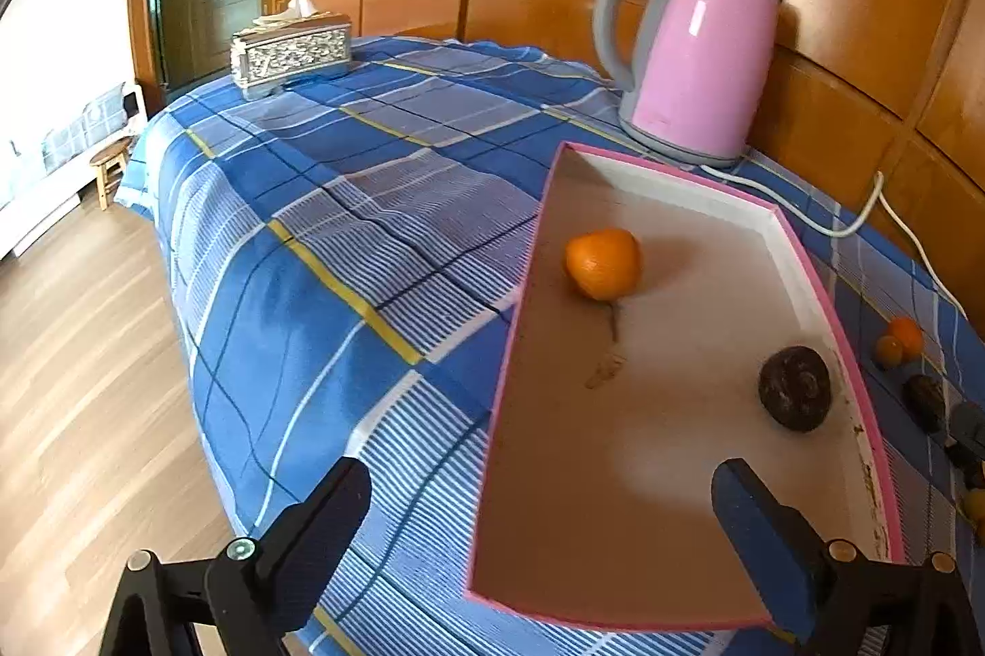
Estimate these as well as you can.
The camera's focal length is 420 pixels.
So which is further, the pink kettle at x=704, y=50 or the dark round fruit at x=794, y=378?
pink kettle
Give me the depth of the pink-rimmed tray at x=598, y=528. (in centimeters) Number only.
14.6
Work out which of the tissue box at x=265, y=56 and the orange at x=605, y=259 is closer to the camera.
orange
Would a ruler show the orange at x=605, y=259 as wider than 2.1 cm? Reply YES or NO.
YES
